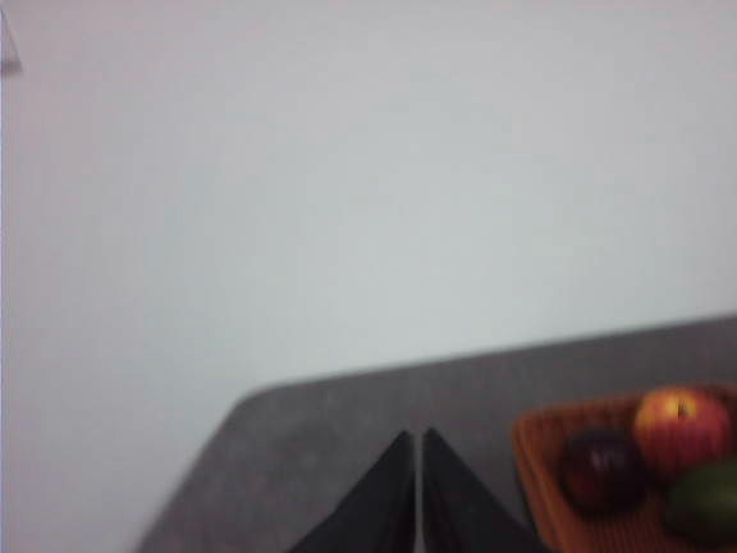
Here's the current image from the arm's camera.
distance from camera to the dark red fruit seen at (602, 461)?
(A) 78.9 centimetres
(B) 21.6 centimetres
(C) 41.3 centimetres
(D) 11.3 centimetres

C

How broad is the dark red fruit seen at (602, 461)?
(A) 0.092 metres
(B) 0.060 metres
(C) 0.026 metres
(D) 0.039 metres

B

